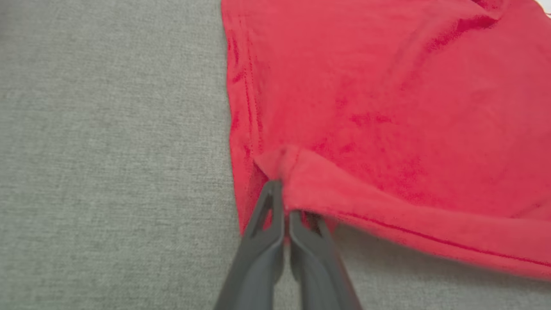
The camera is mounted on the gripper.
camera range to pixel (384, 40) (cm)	24
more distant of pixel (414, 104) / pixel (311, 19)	pixel (311, 19)
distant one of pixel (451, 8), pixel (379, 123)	pixel (451, 8)
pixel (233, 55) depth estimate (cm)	21
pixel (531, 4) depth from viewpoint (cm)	30
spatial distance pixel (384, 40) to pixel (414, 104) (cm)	6
